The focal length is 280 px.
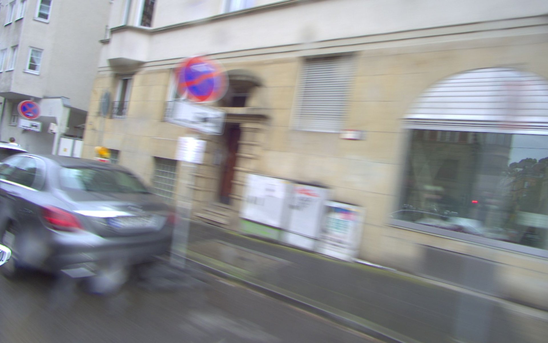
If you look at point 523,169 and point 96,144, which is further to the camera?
point 96,144

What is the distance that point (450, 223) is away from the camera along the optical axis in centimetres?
529

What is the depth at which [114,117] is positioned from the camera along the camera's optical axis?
11.5 metres

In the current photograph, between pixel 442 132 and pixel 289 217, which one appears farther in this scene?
pixel 289 217

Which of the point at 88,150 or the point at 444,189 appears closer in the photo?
the point at 444,189

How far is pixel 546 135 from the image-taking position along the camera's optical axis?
4440mm

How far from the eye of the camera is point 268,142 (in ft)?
23.4

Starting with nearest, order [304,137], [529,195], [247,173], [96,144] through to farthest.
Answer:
[529,195]
[304,137]
[247,173]
[96,144]

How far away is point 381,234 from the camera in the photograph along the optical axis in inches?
218

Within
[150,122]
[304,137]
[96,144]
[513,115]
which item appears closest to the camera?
[513,115]

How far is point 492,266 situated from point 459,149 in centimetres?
207

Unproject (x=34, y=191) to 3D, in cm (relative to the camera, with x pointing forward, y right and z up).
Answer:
(339, -290, -14)

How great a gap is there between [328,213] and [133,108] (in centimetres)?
845

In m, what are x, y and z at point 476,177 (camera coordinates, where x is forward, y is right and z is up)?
(5.27, 3.77, 0.03)

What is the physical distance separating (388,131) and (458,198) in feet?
5.78

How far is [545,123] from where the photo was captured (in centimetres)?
445

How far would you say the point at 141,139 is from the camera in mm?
9914

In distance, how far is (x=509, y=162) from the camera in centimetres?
500

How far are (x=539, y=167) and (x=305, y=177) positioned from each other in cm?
414

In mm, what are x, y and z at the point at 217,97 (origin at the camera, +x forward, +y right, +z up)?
(3835, -792, 1067)

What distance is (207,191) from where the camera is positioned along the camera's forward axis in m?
8.24

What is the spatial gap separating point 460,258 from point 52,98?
18060mm

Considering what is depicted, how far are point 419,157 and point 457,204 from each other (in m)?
1.07
